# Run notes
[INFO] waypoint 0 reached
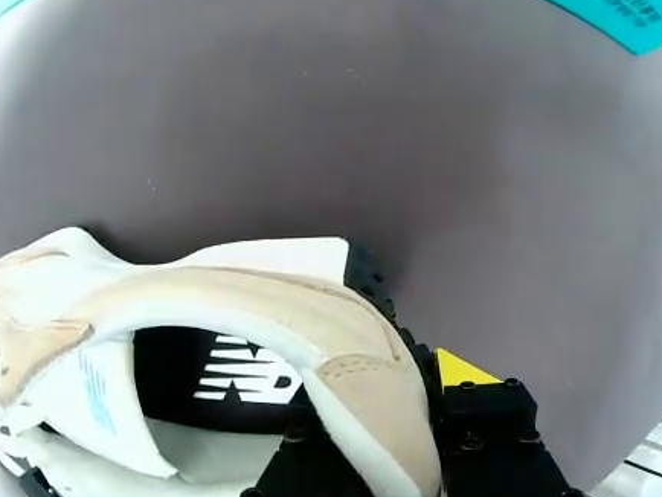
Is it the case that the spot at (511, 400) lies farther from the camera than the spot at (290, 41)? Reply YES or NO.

NO

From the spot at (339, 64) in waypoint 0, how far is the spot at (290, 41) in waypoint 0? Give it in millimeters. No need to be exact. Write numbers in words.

Thirty-six millimetres

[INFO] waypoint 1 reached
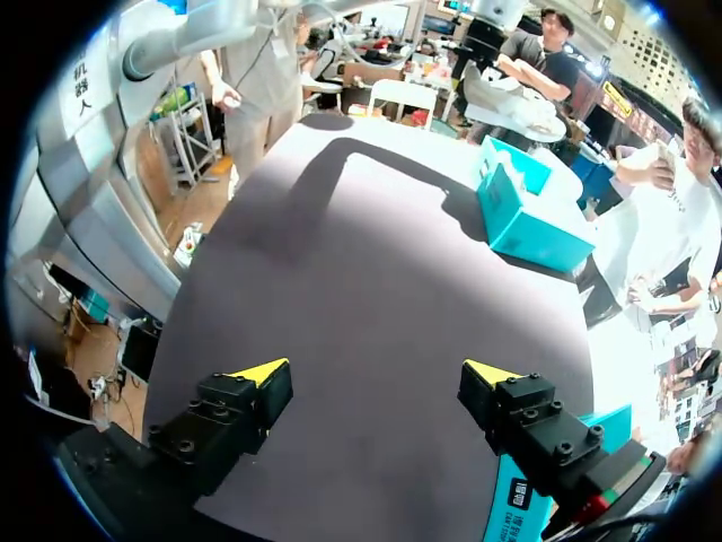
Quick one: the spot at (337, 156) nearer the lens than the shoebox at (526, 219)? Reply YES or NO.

NO

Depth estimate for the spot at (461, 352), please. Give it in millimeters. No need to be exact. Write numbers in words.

Three hundred eighty-three millimetres

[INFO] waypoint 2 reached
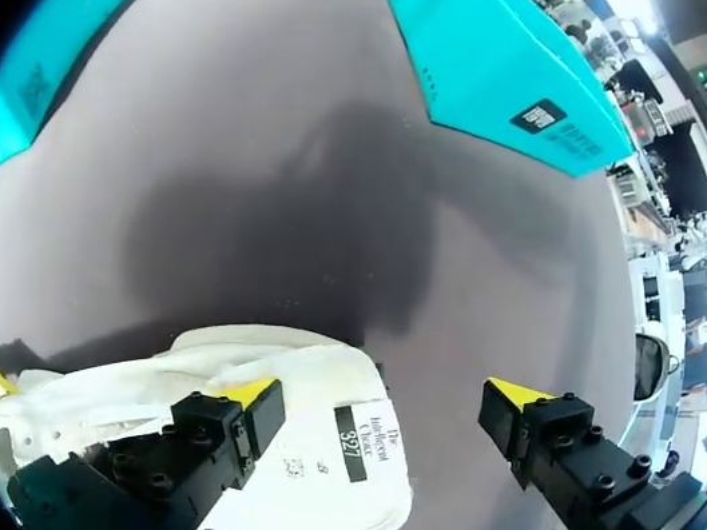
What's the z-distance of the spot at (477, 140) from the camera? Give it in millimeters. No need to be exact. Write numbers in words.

Two hundred seventy-six millimetres

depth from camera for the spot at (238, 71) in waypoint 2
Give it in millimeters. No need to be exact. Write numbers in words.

One hundred eighty-seven millimetres

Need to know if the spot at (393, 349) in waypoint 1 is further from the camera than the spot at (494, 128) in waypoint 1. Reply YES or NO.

NO

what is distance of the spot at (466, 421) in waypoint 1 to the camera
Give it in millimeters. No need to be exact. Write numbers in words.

Three hundred twenty millimetres

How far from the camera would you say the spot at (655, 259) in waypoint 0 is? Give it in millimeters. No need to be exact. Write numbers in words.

Two hundred forty-eight millimetres

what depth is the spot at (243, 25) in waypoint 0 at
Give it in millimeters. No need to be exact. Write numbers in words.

One hundred sixty-six millimetres

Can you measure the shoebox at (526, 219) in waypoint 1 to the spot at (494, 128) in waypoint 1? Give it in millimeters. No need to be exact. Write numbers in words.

One thousand ninety-six millimetres

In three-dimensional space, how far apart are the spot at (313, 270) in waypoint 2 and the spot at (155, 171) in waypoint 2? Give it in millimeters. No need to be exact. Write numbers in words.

One hundred thirty-seven millimetres

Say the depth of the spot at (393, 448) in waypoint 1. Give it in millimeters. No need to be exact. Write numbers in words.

Two hundred eighty-eight millimetres

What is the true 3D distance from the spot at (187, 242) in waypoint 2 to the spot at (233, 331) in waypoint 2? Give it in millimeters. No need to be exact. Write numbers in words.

Sixty-four millimetres

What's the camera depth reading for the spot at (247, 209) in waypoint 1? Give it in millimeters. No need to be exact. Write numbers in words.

Four hundred seventy-three millimetres

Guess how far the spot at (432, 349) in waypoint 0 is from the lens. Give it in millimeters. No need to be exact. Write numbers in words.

One hundred ninety-one millimetres

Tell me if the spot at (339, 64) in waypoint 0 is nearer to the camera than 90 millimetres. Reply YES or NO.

NO

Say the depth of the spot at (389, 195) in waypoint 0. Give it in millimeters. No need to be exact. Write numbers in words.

One hundred eighty-five millimetres

